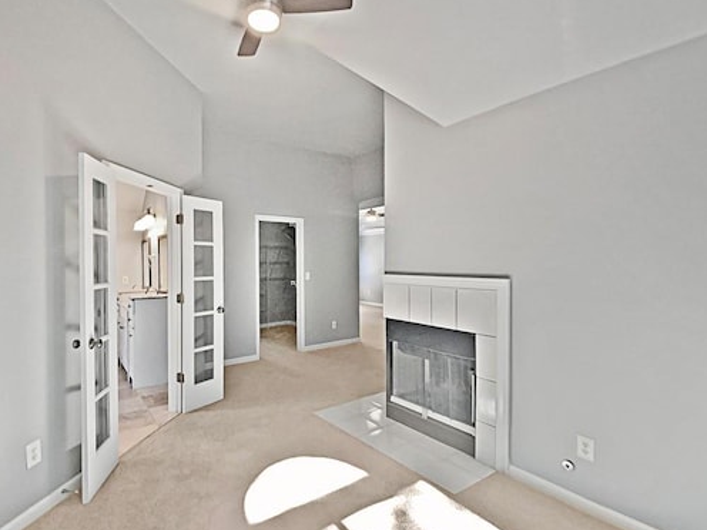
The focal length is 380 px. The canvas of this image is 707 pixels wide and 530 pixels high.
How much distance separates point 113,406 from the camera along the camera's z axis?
7.73 ft

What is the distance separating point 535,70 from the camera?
222 centimetres

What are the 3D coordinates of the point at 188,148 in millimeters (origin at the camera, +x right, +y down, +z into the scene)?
(-1567, -1098, 3435)

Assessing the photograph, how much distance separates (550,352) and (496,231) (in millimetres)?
804

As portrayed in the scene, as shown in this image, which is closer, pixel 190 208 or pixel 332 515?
pixel 332 515

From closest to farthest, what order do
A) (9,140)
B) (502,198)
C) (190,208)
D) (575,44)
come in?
(9,140) → (575,44) → (502,198) → (190,208)

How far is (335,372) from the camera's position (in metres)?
4.69

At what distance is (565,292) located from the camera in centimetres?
229

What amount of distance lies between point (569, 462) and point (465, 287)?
115 cm

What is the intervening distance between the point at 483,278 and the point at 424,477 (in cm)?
134

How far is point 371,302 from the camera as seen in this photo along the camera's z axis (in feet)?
38.7

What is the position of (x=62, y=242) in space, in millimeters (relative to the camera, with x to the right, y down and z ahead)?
(-1665, -126, 1997)

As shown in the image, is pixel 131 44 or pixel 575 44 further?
pixel 131 44

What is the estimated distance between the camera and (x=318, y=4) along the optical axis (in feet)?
6.51

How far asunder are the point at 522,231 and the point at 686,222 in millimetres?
746

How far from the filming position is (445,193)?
9.49 ft

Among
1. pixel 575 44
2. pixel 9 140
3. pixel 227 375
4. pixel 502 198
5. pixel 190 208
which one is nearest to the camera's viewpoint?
pixel 9 140

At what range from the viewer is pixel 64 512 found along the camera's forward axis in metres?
1.90

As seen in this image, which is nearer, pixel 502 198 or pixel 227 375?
pixel 502 198

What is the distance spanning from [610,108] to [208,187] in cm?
403

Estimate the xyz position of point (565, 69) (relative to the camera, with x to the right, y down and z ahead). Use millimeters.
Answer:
(1125, -1058, 2170)

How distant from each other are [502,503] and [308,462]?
119cm

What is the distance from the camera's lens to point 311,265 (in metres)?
5.84
